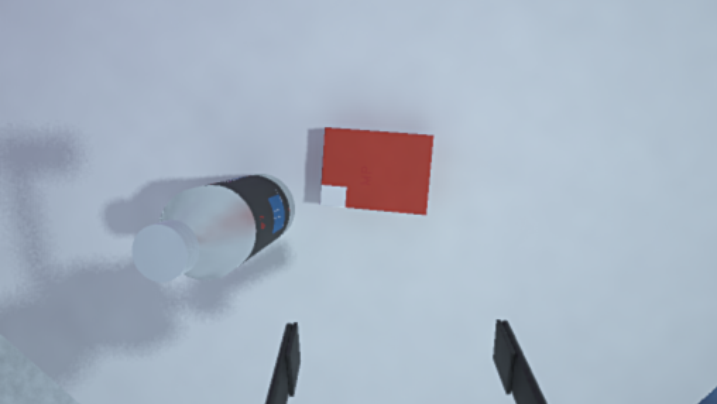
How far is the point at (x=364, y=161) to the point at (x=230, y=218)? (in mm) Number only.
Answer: 112
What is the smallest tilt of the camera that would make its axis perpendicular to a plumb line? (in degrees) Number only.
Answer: 78
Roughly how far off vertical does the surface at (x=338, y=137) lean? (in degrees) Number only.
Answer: 90
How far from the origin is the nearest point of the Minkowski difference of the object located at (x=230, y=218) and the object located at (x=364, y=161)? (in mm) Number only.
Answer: 27
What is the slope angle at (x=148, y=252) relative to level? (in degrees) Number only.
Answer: 0
